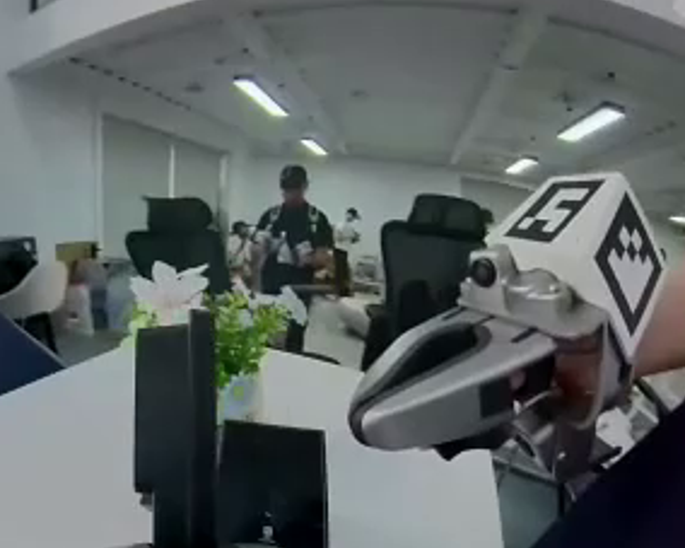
The black telephone handset located at (172,435) is how far from the camera in mm? Tell me briefly.
=> 78 mm from the camera.
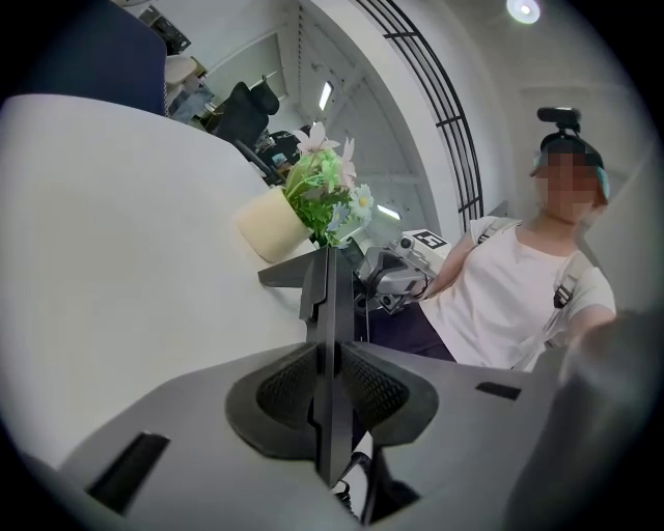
The dark handset located at (329,301) is how far from the camera in mm? Tell me briefly.
=> 114 mm from the camera.
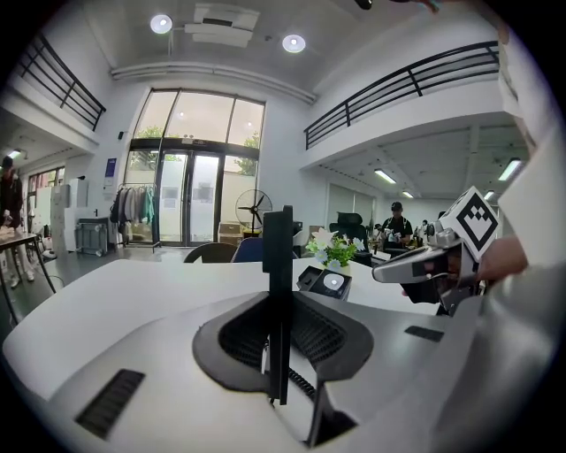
The handset located at (279,257) is how far from the camera in mm? Tell me briefly.
=> 95 mm from the camera.
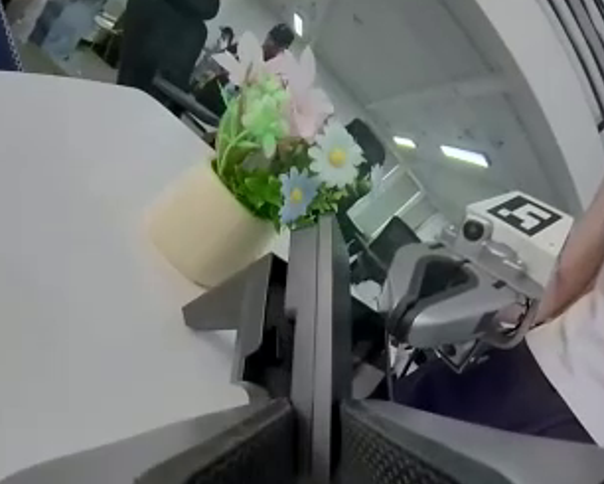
The handset located at (316,403) is how far from the camera in mm? Tell me briefly.
=> 97 mm from the camera.
